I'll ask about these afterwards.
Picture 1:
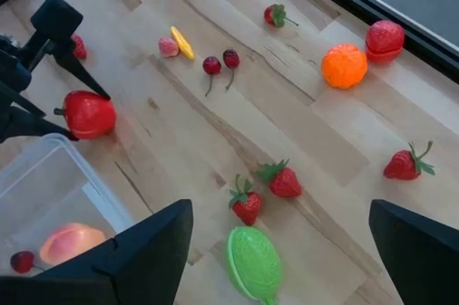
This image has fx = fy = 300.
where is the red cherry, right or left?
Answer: left
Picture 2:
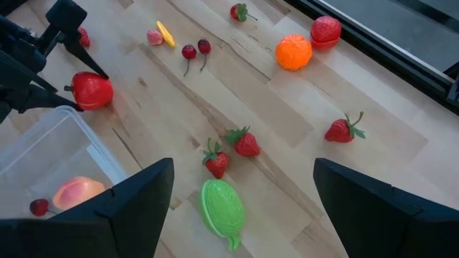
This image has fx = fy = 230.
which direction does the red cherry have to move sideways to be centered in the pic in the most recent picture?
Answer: right
